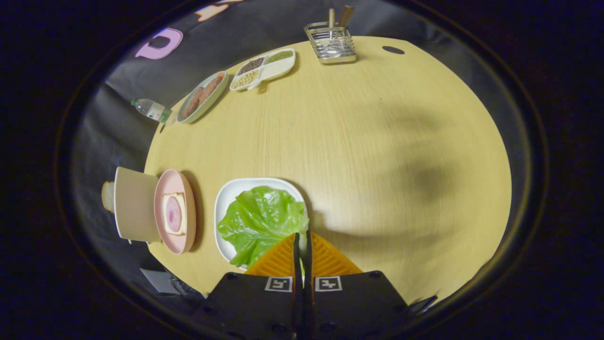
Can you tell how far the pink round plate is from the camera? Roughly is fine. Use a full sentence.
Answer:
Looking through the camera, the pink round plate is about 20 centimetres away.
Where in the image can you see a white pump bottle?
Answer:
This image doesn't seem to have a white pump bottle in it.
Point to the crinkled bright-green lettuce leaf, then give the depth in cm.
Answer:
(258, 220), 16 centimetres
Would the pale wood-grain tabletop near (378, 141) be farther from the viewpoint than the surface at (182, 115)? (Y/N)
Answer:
N
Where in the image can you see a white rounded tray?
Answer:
(225, 198)
